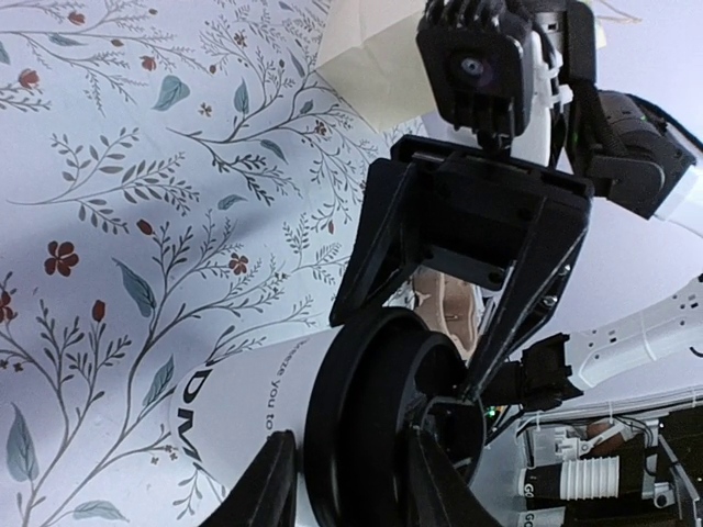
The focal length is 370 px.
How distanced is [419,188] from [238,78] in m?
0.167

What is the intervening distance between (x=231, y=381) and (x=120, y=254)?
0.085 metres

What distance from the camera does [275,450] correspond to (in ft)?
0.261

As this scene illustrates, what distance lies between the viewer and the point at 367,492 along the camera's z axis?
8.3cm

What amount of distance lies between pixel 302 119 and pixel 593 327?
2.081 ft

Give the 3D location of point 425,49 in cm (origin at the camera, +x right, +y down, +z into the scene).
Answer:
(2.6, -7.1, 11.2)

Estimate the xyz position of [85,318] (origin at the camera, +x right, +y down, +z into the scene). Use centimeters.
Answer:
(-11.6, 2.7, 13.5)

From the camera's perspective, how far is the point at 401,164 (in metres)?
0.161

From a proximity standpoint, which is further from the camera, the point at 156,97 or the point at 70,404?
the point at 156,97

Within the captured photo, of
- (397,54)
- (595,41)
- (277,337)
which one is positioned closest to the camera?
(595,41)

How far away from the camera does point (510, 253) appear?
0.173 m

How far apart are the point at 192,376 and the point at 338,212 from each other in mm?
189

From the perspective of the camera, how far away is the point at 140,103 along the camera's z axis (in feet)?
0.580

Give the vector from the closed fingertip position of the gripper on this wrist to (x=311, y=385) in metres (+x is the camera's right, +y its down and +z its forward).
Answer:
(-0.011, -0.016, 0.006)

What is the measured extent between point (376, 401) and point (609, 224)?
616mm

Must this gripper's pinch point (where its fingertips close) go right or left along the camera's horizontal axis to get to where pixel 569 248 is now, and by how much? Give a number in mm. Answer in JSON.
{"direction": "right", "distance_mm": 82}

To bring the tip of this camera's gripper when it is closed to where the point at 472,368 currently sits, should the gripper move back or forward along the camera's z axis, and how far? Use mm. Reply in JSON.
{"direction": "forward", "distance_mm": 26}

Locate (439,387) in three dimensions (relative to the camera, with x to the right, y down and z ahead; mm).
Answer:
(32, 45, 124)

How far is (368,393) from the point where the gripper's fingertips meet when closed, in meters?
0.017

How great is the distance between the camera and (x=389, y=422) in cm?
8.8

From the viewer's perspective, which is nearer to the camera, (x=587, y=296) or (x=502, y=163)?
(x=502, y=163)

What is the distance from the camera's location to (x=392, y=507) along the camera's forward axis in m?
0.080

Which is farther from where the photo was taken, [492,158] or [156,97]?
[156,97]

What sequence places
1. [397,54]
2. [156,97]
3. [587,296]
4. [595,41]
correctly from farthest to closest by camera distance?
[587,296], [397,54], [156,97], [595,41]

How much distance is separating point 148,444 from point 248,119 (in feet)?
0.703

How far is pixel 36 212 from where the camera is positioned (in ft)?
0.407

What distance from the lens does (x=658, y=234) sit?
0.484m
